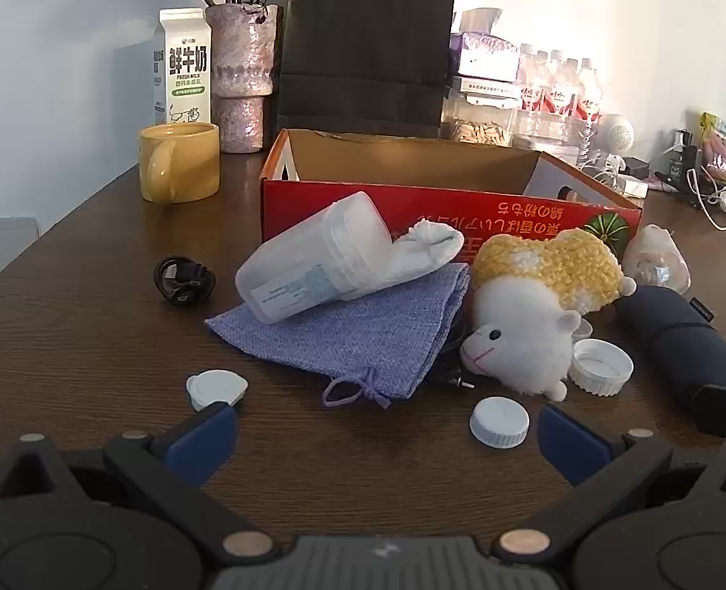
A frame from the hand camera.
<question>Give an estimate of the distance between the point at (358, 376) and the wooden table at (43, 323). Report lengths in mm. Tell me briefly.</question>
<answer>The distance separating the point at (358, 376) and the wooden table at (43, 323) is roughly 227 mm.</answer>
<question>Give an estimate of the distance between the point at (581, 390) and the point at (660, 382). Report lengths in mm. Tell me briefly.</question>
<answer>The distance separating the point at (581, 390) and the point at (660, 382) is roughly 67 mm.</answer>
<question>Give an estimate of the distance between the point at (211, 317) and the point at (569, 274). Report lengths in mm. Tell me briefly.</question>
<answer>The distance separating the point at (211, 317) and the point at (569, 274) is roughly 231 mm.</answer>
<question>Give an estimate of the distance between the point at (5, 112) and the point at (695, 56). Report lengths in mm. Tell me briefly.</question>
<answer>The distance separating the point at (5, 112) and the point at (695, 56) is roughly 1471 mm.</answer>
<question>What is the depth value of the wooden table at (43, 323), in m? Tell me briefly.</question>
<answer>The camera is separated from the wooden table at (43, 323) by 0.275 m.</answer>
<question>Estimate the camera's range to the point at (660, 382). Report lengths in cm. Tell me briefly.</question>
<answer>Measured from the camera, the point at (660, 382) is 26.6 cm away.</answer>
